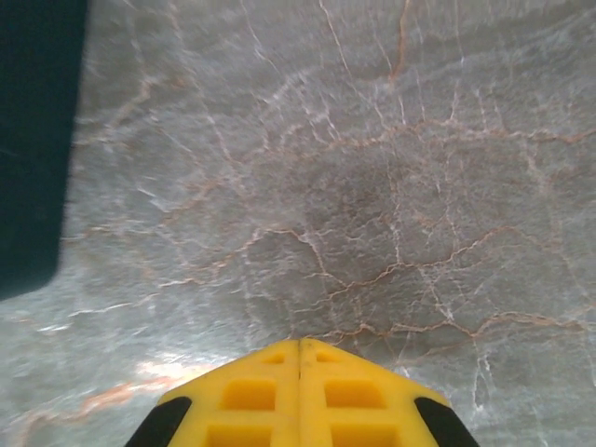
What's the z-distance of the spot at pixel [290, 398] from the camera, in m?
0.065 m
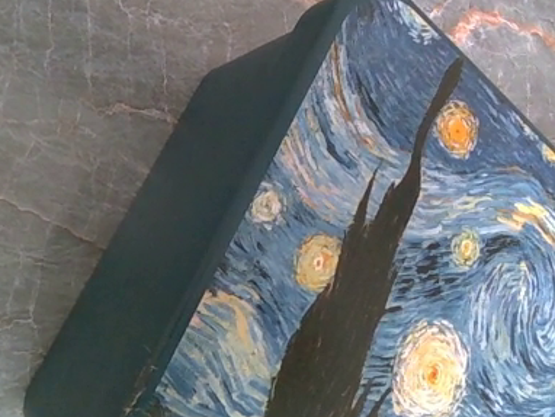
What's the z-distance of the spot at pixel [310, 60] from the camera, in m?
0.112 m
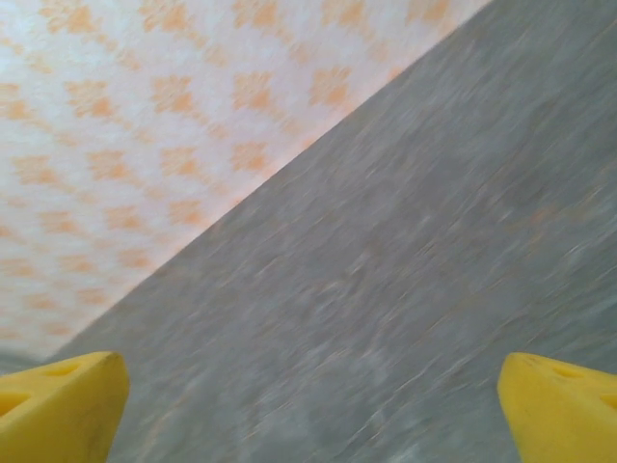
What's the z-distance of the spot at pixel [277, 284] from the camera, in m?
0.404 m
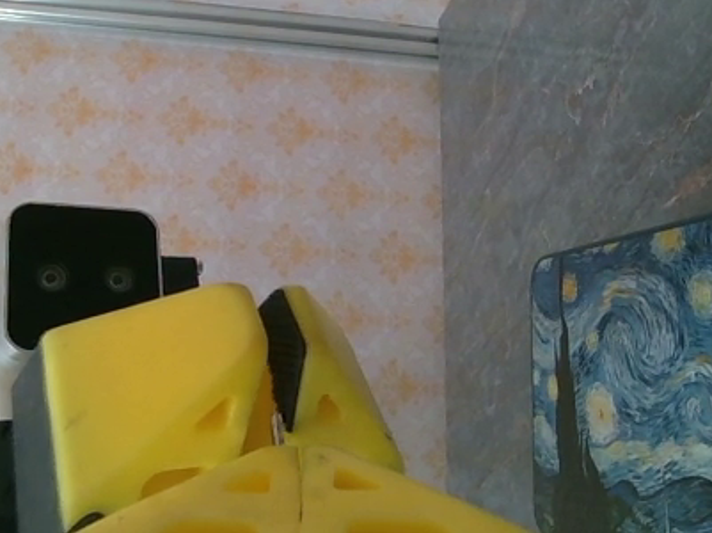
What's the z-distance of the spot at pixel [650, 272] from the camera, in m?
0.253 m
